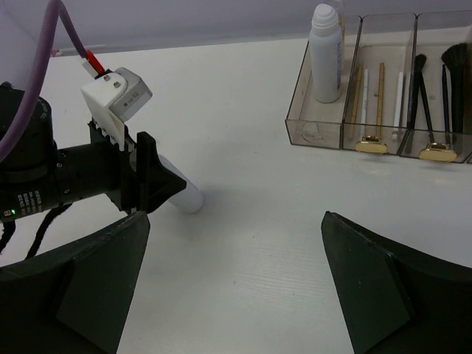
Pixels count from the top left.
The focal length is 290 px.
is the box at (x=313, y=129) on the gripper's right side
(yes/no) Yes
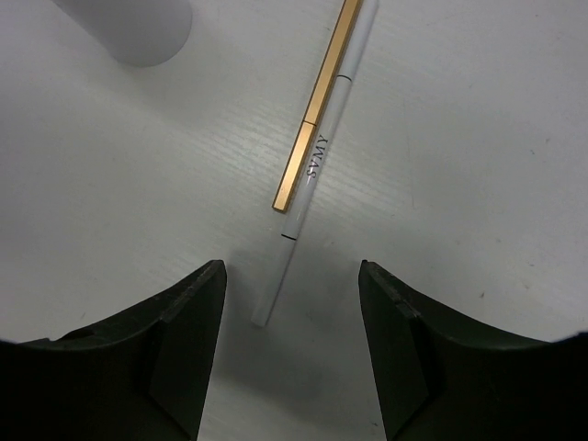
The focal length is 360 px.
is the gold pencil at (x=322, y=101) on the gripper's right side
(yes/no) Yes
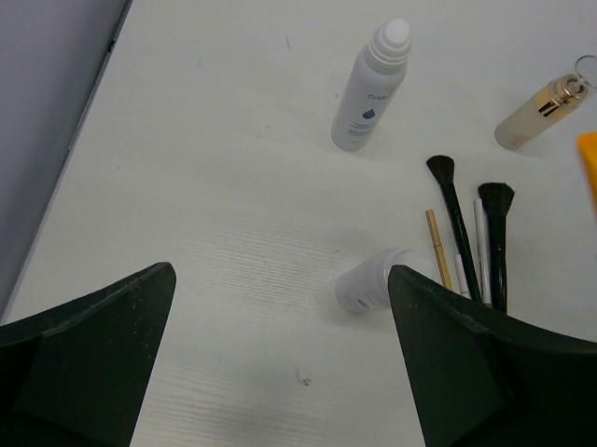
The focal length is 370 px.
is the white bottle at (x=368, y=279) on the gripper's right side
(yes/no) Yes
